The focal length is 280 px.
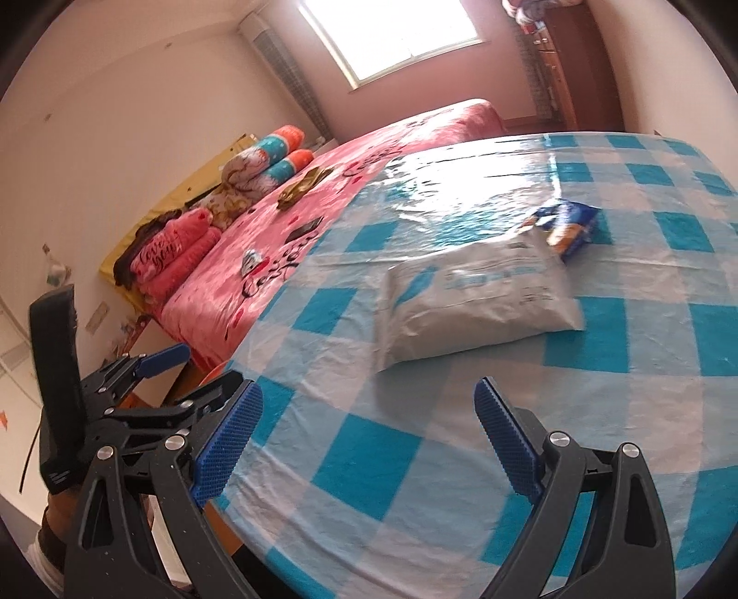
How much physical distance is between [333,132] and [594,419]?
3444 millimetres

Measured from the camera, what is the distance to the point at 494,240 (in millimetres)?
196

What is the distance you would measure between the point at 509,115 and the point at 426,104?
2.636ft

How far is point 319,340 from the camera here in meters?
0.248

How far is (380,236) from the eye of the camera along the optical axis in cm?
32.4

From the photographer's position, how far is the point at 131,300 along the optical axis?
1510mm

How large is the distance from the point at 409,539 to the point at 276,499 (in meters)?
0.098

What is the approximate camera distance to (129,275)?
1304 millimetres

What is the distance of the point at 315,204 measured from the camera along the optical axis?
0.980 m

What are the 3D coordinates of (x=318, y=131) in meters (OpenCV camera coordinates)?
(-0.605, -1.989, 2.767)

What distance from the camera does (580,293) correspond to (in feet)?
0.511

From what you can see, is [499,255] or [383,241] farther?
[383,241]

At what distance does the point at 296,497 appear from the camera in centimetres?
15.1

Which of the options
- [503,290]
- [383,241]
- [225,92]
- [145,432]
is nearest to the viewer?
[145,432]

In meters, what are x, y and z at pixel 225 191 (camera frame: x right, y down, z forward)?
(-1.137, -0.886, 1.883)

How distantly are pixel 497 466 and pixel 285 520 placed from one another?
13.6cm

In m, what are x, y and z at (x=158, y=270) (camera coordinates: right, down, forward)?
(-1.279, -0.209, 1.352)

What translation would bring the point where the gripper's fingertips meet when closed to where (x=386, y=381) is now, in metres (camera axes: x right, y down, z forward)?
(0.009, 0.015, 0.058)

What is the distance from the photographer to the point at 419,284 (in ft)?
0.649

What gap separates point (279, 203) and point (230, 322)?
0.743m

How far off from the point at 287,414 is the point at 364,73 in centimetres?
322.3

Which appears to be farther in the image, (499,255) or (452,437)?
(499,255)

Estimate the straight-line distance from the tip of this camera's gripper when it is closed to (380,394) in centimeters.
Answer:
5.8

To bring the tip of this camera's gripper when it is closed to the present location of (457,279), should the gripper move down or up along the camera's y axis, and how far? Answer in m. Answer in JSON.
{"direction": "up", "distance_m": 0.054}

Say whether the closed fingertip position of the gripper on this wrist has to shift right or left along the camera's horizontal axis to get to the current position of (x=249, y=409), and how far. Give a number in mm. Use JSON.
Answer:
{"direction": "left", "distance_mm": 49}

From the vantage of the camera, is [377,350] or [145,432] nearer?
[145,432]

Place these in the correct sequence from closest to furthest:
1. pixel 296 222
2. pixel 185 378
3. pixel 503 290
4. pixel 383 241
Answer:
pixel 503 290 < pixel 383 241 < pixel 296 222 < pixel 185 378
